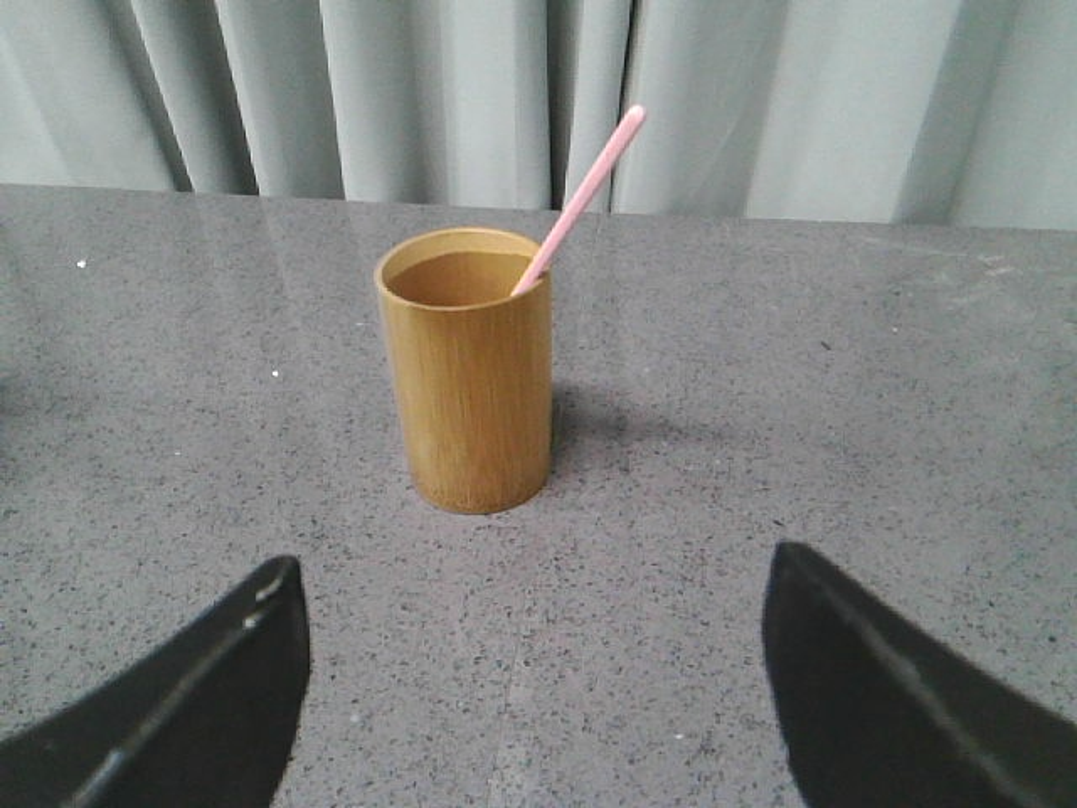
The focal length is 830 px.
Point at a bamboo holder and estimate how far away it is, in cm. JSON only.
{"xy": [468, 345], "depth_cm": 36.6}
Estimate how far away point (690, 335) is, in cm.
57.0
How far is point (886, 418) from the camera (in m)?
0.495
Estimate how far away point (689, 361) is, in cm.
54.6
